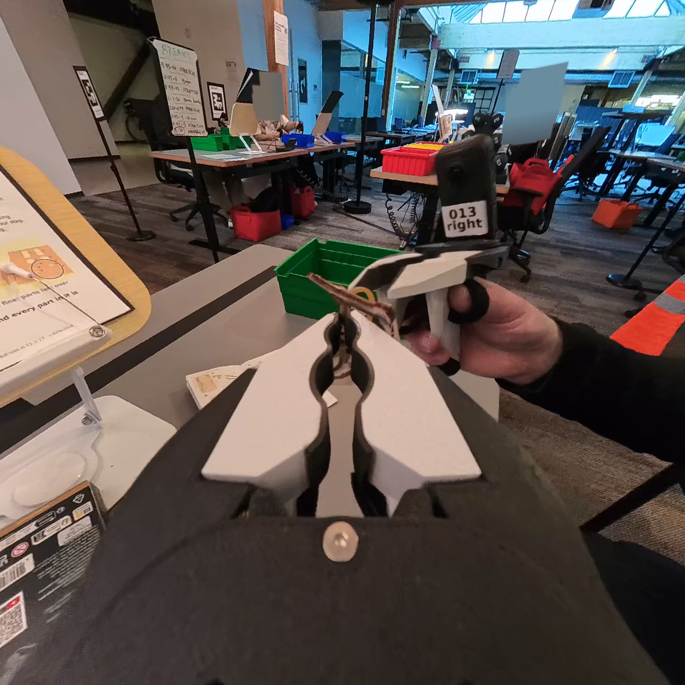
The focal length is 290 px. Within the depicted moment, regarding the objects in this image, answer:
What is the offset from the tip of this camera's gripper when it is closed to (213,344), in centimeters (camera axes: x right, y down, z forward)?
(-24.4, 1.8, 39.0)

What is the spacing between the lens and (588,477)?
1080 mm

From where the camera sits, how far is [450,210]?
0.267m

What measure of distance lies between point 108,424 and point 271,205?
2.853 meters

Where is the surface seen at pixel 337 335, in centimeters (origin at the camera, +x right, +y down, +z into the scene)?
(-0.2, -0.3, 12.2)

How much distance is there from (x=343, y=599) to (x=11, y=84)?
5287 mm

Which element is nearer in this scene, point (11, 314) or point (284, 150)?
point (11, 314)

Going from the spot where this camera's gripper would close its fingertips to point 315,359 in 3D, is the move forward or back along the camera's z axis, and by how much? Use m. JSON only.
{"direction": "back", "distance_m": 0.052}

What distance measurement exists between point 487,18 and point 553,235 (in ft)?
15.157

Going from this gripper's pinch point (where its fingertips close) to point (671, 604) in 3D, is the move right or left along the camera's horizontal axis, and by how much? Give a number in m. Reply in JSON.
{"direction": "right", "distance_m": 0.320}

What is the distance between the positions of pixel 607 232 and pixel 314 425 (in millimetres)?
5084

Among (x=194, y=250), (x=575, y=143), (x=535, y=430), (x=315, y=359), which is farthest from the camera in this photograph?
(x=575, y=143)

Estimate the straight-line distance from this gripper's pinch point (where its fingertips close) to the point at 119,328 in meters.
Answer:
0.284

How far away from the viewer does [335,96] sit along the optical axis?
3.026m

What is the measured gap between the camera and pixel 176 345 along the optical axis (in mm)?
534

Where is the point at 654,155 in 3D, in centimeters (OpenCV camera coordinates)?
(454.2, -272.9, 418.4)

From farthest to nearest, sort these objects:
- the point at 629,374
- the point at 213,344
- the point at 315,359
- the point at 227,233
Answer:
the point at 227,233 → the point at 213,344 → the point at 629,374 → the point at 315,359

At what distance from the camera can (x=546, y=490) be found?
61mm

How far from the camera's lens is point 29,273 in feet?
0.855

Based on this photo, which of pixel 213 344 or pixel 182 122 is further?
pixel 182 122

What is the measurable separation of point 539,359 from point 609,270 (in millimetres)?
3415

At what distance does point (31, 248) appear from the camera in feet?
0.915

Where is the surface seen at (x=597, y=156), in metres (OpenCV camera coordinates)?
(4.074, -2.968, 4.593)

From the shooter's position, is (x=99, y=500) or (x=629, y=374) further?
(x=99, y=500)

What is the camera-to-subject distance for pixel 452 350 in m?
0.234

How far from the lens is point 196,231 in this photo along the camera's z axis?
298.7 cm

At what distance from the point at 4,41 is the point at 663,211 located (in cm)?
817.4
